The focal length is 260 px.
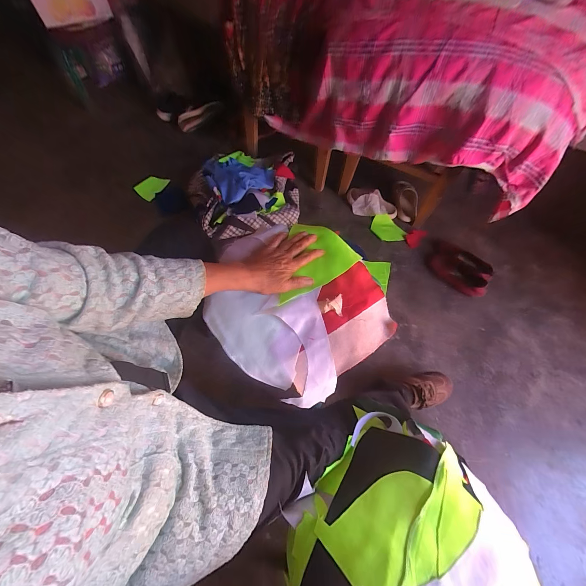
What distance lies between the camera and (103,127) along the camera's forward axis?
1.276m

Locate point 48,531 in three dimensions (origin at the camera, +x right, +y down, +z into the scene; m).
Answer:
(-0.165, 0.161, 0.178)

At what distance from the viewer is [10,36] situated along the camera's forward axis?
1.165 meters

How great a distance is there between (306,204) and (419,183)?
0.467m

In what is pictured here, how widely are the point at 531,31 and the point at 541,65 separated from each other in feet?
0.226

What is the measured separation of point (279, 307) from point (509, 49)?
0.709 m

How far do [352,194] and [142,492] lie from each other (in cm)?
108.3

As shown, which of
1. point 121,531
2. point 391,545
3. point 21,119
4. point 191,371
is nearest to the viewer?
point 121,531

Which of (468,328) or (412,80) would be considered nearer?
(412,80)

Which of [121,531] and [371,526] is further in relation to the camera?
[371,526]

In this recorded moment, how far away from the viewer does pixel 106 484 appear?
232 millimetres

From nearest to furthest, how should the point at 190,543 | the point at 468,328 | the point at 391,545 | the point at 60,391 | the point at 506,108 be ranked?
the point at 60,391, the point at 190,543, the point at 391,545, the point at 506,108, the point at 468,328

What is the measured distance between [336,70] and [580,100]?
0.559 metres

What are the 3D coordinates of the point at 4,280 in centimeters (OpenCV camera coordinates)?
(-25.3, -1.1, 23.2)

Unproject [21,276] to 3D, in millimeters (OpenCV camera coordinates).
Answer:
(-253, -15, 245)

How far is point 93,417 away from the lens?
240 mm

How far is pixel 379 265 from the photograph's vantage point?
990 millimetres

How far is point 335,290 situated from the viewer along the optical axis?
18.54 inches

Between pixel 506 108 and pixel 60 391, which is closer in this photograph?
pixel 60 391

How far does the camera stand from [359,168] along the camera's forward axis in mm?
1063

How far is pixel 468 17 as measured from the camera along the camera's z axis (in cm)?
54.1

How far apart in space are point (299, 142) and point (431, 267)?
663 mm

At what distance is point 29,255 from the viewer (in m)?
0.252
